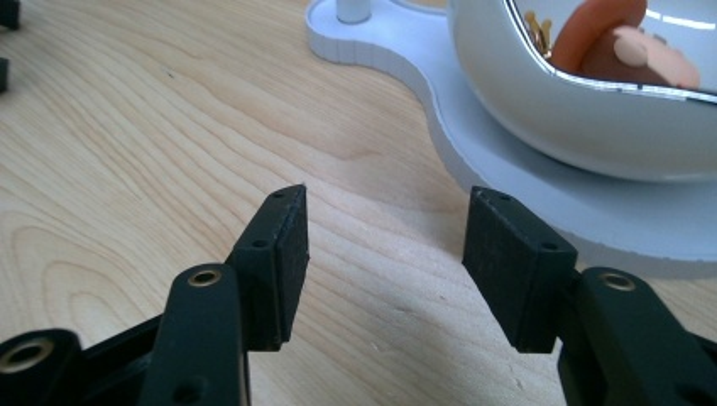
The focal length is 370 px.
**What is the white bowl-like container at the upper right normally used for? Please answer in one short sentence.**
It is normally used for holding items.

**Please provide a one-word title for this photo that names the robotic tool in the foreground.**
Gripper

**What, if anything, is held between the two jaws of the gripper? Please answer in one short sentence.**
The gripper is not holding anything.

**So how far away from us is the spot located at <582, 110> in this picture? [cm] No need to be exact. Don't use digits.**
ten centimetres

